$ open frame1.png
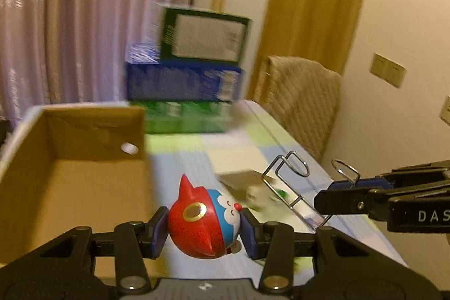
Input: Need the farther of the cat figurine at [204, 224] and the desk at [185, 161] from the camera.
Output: desk
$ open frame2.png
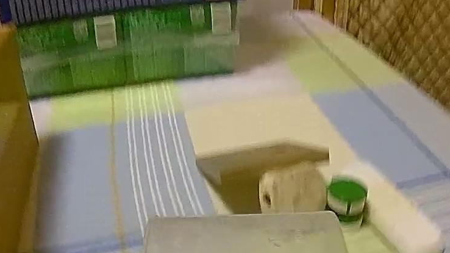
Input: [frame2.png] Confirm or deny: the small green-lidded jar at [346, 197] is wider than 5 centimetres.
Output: no
